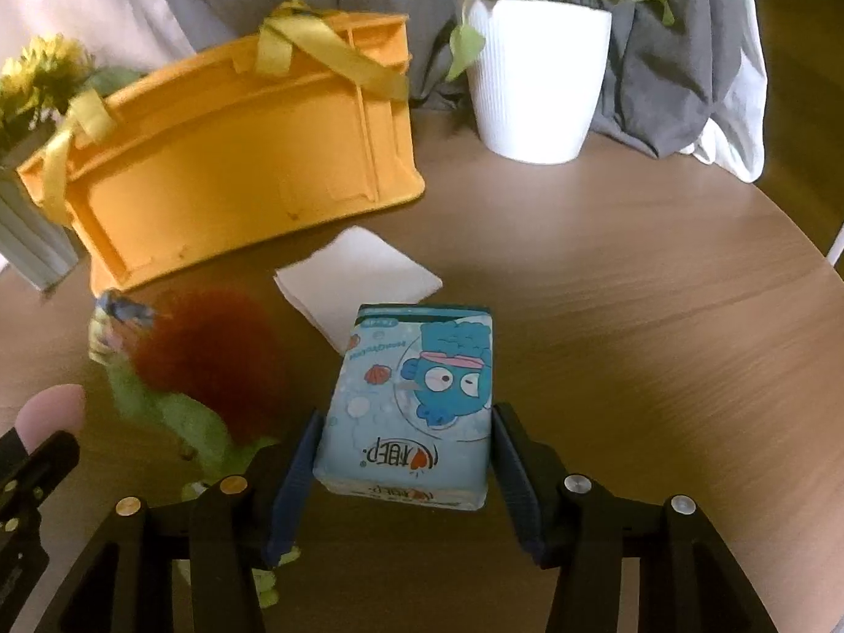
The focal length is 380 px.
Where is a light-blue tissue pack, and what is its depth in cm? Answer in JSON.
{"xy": [406, 432], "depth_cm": 10.3}
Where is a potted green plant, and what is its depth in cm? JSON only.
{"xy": [529, 45], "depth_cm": 22.3}
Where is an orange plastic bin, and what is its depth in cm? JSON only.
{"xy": [219, 158], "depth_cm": 21.0}
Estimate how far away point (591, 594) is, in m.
0.044
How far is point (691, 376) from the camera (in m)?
0.162
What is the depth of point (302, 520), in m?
0.139
